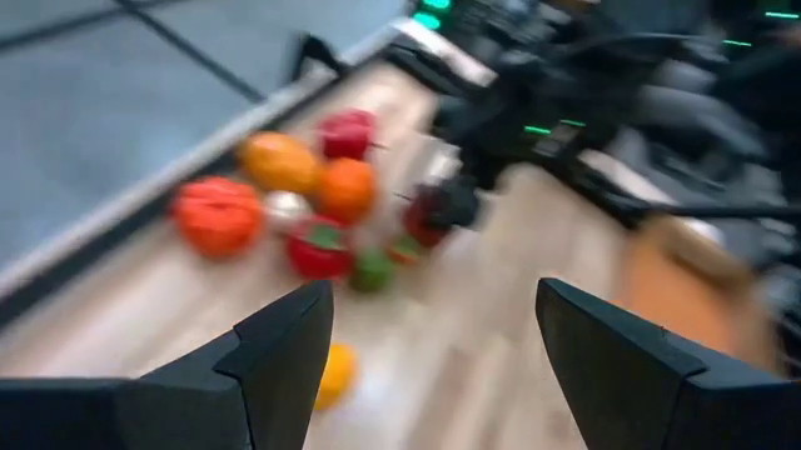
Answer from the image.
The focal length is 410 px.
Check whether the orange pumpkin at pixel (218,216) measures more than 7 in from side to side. no
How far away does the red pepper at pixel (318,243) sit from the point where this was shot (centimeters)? Maybe 38.9 cm.
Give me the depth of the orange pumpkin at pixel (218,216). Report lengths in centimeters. Its depth is about 37.2 cm.
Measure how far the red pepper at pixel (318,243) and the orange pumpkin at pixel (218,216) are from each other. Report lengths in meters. My estimate is 0.094 m.
